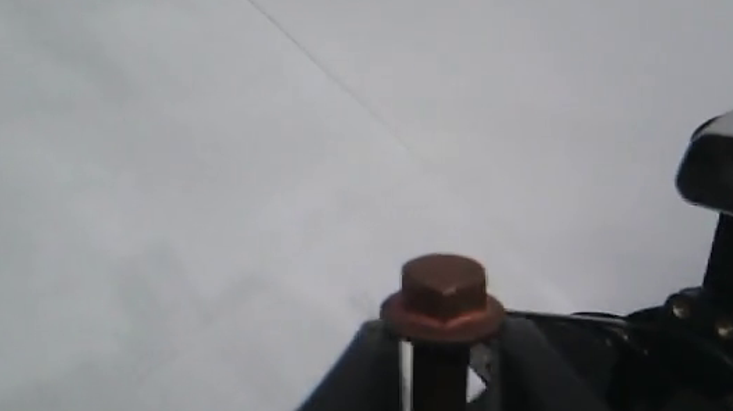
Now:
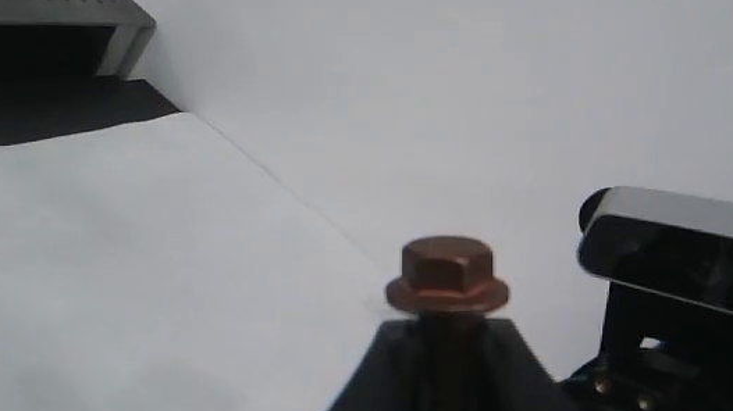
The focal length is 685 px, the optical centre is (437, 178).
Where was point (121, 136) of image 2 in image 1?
out of view
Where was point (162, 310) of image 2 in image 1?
[170, 185]
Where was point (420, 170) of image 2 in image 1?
[471, 59]
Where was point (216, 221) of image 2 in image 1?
[240, 98]
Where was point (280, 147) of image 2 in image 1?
[316, 25]
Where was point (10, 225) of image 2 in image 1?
[3, 74]
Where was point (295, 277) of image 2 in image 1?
[324, 167]
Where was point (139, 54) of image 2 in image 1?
out of view
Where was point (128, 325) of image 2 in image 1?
[131, 197]
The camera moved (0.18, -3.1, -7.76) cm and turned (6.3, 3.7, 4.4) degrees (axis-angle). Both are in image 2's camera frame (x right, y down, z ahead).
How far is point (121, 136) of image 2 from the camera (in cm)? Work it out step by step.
Match in image 1: out of view, so can't triangulate
Depth by eye ~ 67.8 cm
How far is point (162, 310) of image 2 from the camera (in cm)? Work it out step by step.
Match in image 1: (170, 185)
Lens distortion: small
Corrected for the turn = (170, 185) rotated by (-6.3, -3.7, -4.4) degrees = (119, 285)
Parallax in x = 119 - 162 = -43 px
Pixels from centre = 119 - 437 = -318 px
Depth = (focal length * move right - pixels from centre * move ahead) / parallax = (685 * 0.18 - (-318) * (-7.76)) / (-43) = (123.3 - 2467.68) / (-43) = -2344.38 / (-43) = 54.5 cm
